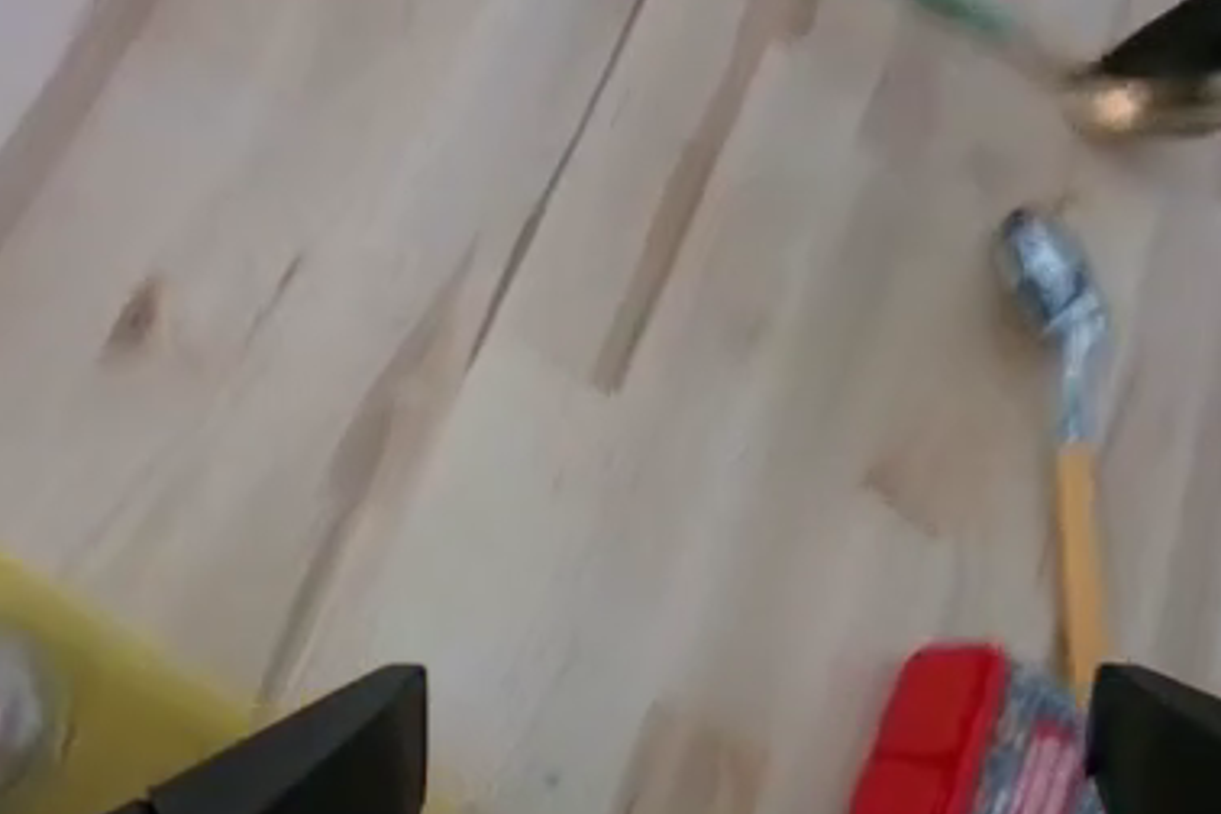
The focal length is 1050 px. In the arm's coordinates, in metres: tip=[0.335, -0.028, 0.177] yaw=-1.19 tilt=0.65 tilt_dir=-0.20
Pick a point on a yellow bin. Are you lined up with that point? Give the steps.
Yellow bin: pixel (117, 776)
Spot straight below the gripper: (440, 714)
Error right in the image ≈ -0.078 m
Error up in the image ≈ -0.015 m
Image right, in the arm's axes = (cos(yaw), sin(yaw)) = (cos(-1.19), sin(-1.19)) = (0.372, -0.928)
Image up, in the arm's axes = (-sin(yaw), cos(yaw)) = (0.928, 0.372)
Move = error right × image right + error up × image up = -0.078 × (0.372, -0.928) + (-0.015) × (0.928, 0.372) = (-0.043, 0.067) m
Goal = tip + move = (0.335, -0.028) + (-0.043, 0.067) = (0.292, 0.039) m
Distance to move = √((-0.043)² + 0.067²) = 0.080 m
Lined up (within 0.02 m)? 0.080 ≥ 0.02, so no
